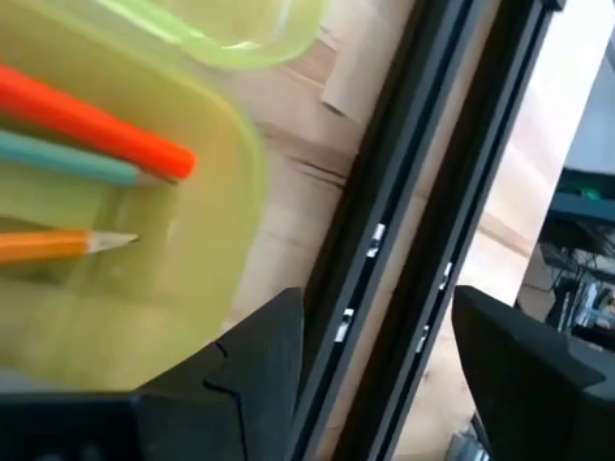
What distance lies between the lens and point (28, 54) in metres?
0.110

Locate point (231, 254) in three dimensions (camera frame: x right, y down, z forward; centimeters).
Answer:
(-2.7, 0.9, 15.6)

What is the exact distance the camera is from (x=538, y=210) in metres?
0.300

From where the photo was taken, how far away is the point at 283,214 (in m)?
0.166

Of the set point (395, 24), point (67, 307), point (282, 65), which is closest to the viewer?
point (67, 307)

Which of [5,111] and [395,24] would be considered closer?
[5,111]

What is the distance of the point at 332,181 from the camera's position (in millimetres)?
177

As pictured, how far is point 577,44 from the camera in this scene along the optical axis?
282mm

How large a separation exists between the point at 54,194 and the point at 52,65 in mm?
33

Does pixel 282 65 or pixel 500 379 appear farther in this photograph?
pixel 282 65

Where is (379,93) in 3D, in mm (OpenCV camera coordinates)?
(32, -60, 182)

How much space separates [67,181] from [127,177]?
0.015 meters

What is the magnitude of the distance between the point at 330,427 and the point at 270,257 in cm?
10.1

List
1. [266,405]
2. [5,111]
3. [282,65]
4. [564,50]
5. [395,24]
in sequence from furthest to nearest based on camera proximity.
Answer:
[564,50], [395,24], [282,65], [5,111], [266,405]

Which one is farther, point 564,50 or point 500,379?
point 564,50

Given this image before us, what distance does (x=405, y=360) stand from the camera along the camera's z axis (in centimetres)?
21.4

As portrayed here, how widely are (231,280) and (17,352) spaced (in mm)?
65

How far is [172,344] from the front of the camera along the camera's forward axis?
0.492 ft

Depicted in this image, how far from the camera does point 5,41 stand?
0.107 m

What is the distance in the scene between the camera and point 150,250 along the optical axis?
139 millimetres

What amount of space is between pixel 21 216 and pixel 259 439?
0.091 m

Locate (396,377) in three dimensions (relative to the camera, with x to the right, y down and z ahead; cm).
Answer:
(4.6, 7.6, 21.3)
